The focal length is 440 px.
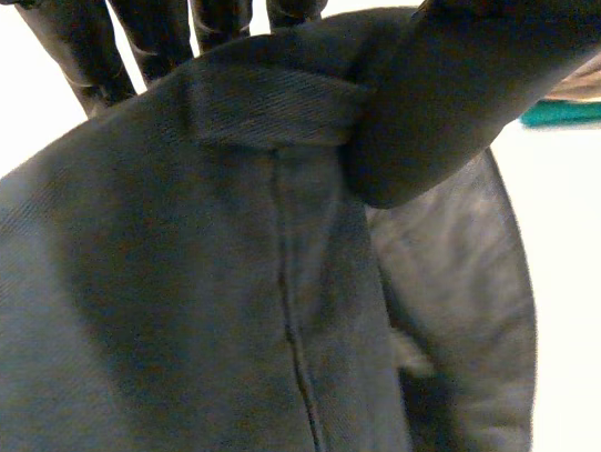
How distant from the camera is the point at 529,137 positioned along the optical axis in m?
0.636

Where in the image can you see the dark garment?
(209, 319)

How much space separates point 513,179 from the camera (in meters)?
0.544

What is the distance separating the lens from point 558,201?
0.449 metres

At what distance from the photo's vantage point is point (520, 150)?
0.608 metres

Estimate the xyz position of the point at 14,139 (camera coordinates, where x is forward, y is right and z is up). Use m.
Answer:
(0.531, -0.359, 0.109)

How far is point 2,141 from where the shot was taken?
1.722ft

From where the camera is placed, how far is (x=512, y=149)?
62.8 cm

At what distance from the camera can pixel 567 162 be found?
513 mm

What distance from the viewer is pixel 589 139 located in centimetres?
53.6
